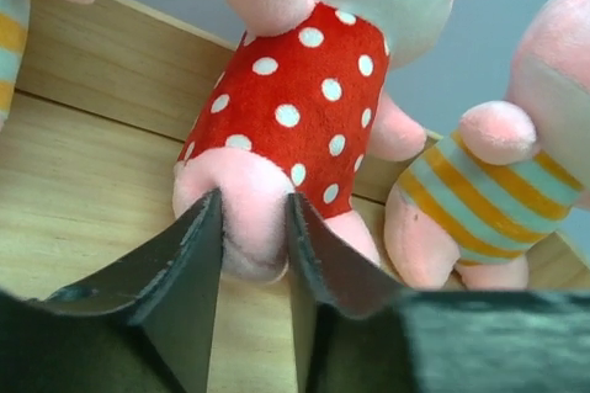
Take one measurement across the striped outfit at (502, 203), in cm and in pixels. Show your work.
Real size: about 6.8 cm
Opposite edges: (445, 138), (536, 241)
Size in pixels = sqrt((536 - 445)^2 + (241 - 138)^2) = 137 px
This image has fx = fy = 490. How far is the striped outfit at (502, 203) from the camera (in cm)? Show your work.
Distance = focal length * real size / size in pixels = 490 * 6.8 / 137 = 24.3 cm
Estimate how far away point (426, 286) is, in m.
0.237
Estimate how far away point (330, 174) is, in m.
0.163
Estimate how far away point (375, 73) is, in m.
0.178
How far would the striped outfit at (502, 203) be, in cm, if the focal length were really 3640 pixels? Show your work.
Distance = focal length * real size / size in pixels = 3640 * 6.8 / 137 = 180.7 cm
